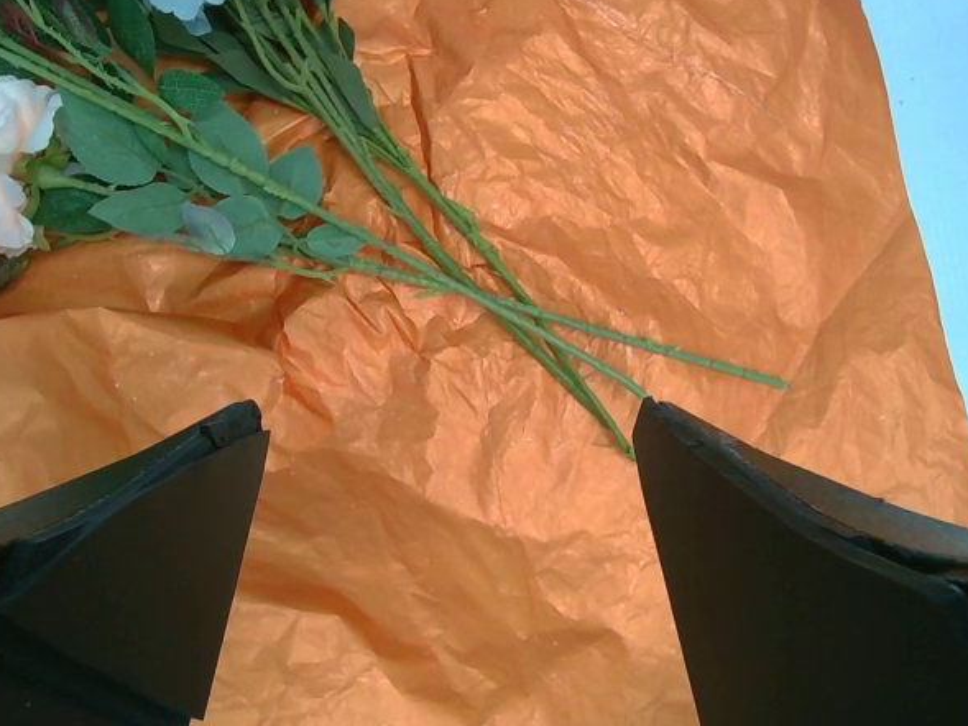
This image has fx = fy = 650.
- Could you tell me how far to the left or right the opened orange paper at [618, 135] is from the fingers?
A: 0.090 m left B: 0.090 m right
- B
- How far forward is the opened orange paper at [618, 135], measured from the fingertips along where the gripper points?
A: 0.446 m B: 0.233 m C: 0.122 m D: 0.063 m
- B
